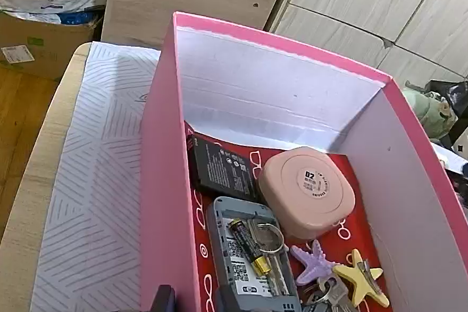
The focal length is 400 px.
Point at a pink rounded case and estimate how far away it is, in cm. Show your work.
Pixel: (309, 193)
Edges: (282, 151), (330, 230)
Span in the image = √((330 - 282)² + (230 - 151)²) = 92 px
True span ≈ 7.5 cm
Depth = focal length × true span / span in the image = 400 × 7.5 / 92 = 32.6 cm
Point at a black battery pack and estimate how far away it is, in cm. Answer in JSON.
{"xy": [221, 174], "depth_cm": 30.2}
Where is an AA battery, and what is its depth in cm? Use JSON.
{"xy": [248, 243], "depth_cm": 27.4}
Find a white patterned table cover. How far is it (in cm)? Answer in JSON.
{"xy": [101, 171], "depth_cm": 29.8}
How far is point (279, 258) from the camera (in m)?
0.283
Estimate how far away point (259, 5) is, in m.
1.009
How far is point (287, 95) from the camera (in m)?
0.334
